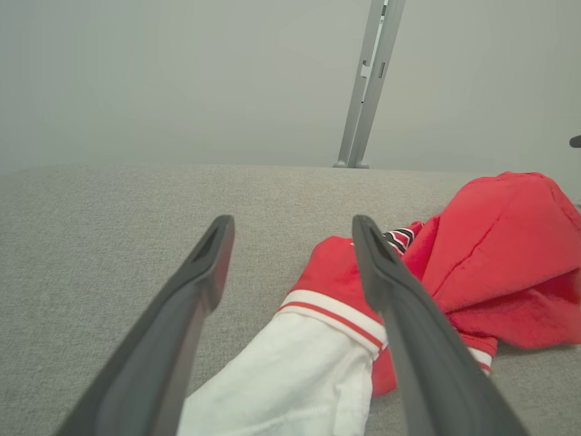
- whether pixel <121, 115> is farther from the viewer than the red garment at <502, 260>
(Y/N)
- Y
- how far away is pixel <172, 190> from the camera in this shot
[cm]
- 36.6 cm
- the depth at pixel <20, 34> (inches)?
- 20.9 in
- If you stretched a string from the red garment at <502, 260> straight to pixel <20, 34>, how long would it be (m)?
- 0.861 m
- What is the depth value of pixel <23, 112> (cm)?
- 61.5 cm
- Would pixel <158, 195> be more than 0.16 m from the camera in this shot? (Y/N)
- Y
